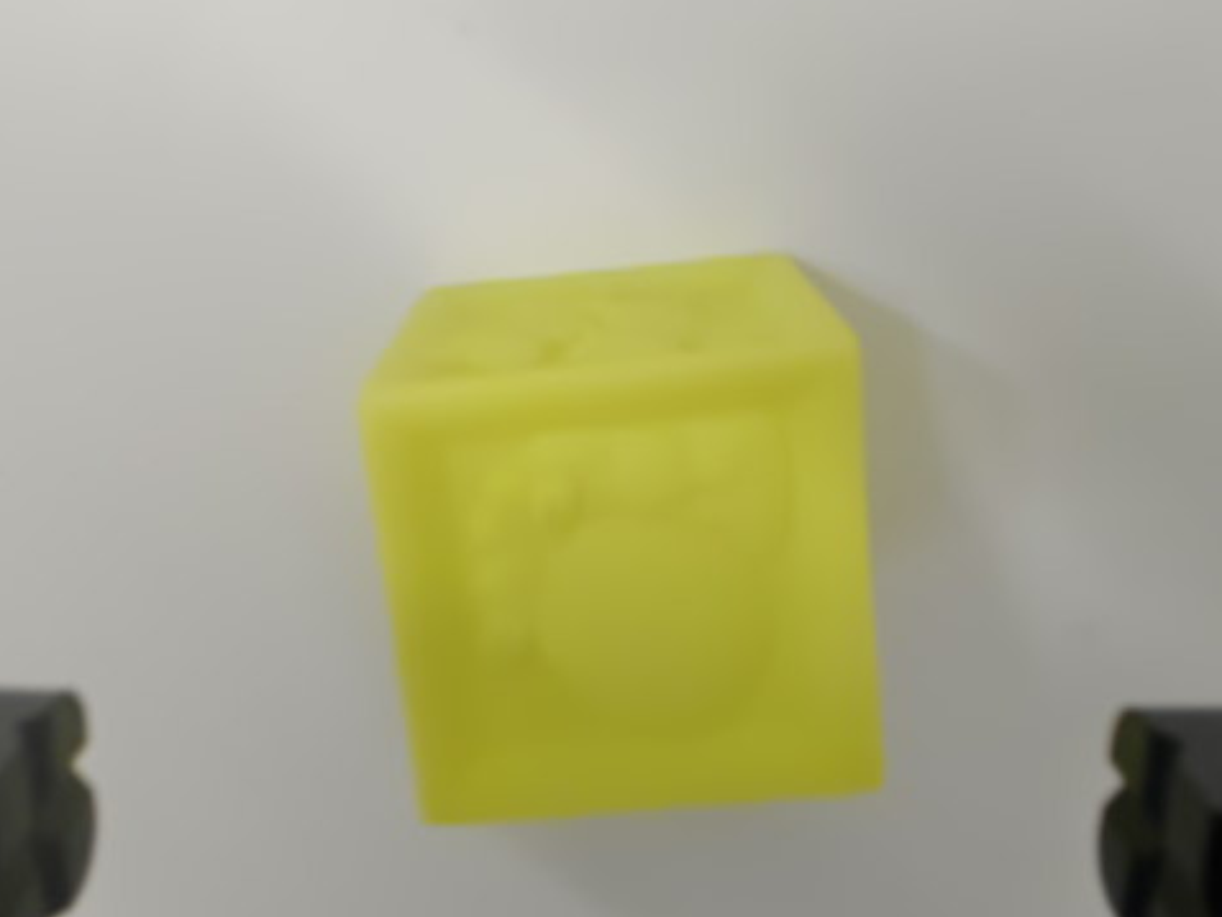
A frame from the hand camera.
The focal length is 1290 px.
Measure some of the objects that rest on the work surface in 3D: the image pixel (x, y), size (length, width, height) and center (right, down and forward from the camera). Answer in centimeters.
yellow cube: [621, 516]; [5.7, 5.4, 4.9]; [0.2, 0.6, 16.9] cm

